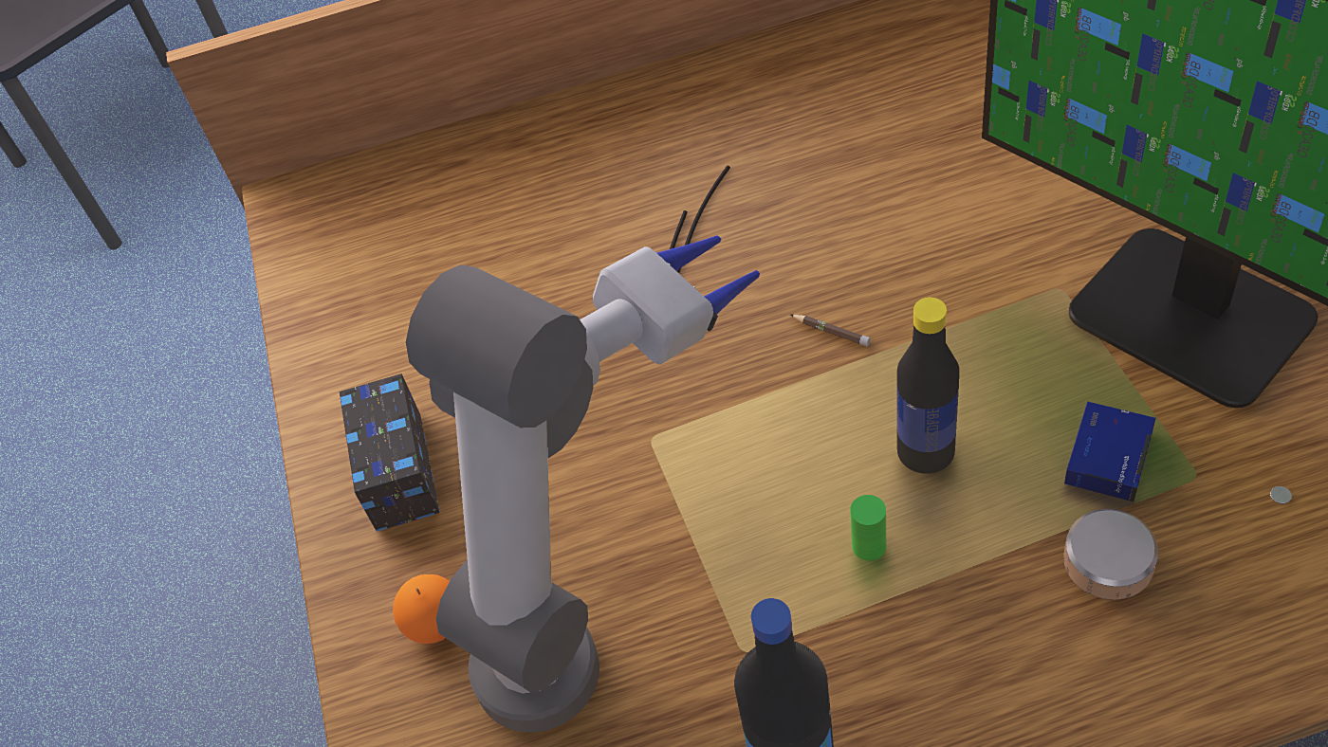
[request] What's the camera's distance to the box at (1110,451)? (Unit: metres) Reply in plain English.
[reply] The depth is 1.43 meters.
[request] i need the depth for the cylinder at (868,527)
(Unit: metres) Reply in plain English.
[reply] Roughly 1.37 meters.
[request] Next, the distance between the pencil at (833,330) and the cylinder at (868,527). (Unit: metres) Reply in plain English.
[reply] About 0.30 meters.
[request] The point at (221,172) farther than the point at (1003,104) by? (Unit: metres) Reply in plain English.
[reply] 1.35 meters farther.
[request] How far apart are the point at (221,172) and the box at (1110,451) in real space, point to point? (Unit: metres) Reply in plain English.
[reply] That's roughly 2.03 meters.
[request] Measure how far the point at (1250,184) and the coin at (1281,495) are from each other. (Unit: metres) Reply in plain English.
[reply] Straight line: 0.31 meters.
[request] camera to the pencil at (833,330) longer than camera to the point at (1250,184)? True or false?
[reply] true
